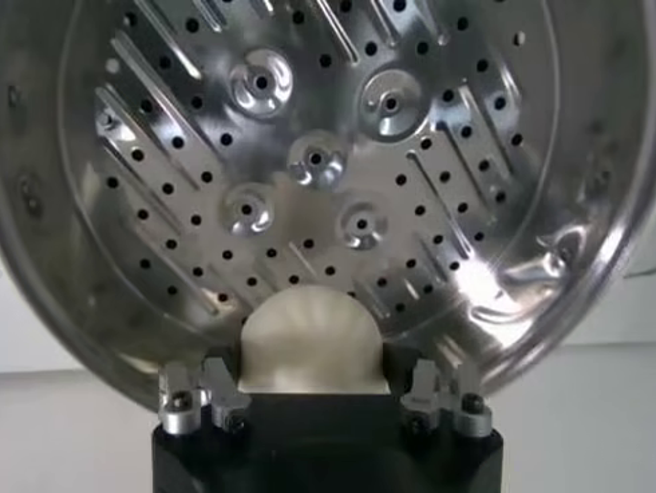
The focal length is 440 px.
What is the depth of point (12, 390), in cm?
47.2
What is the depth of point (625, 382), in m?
0.472
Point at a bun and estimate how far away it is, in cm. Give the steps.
Pixel: (308, 339)
Opposite edges: (241, 340), (382, 340)
Size in the image = 382 - 241 = 141 px
Real size ~ 7.3 cm
Depth = focal length * real size / size in the image = 440 * 7.3 / 141 = 22.8 cm
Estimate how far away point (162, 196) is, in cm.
26.2
